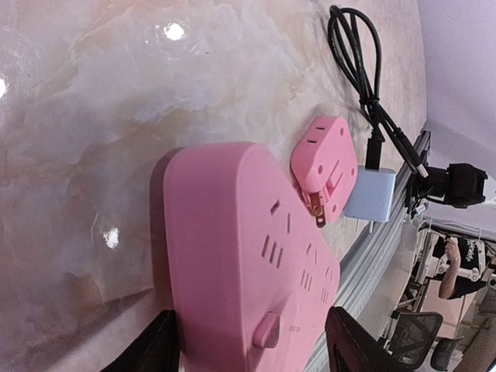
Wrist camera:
<question>lateral/vertical alignment correction for the pink adapter block at (324, 166)
a. 5 centimetres right and 3 centimetres down b. 5 centimetres right and 3 centimetres up c. 5 centimetres left and 3 centimetres up d. 5 centimetres left and 3 centimetres down</question>
<answer>b.</answer>
